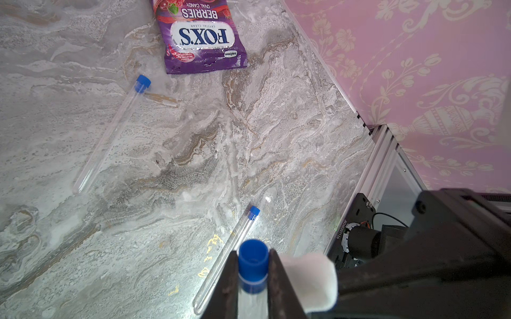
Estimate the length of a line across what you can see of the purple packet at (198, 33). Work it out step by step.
True size: about 11.5 cm
Edges: (163, 38), (235, 28)
Size in the image = sqrt((235 - 163)^2 + (38 - 28)^2) = 73 px
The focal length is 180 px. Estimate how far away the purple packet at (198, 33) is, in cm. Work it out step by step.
Depth = focal length * true size / size in the image = 180 * 11.5 / 73 = 28.4 cm
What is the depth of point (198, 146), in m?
0.280
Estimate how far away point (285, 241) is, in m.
0.331
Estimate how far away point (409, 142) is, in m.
0.505
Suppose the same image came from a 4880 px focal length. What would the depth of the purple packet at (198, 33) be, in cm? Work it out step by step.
Depth = focal length * true size / size in the image = 4880 * 11.5 / 73 = 768.8 cm
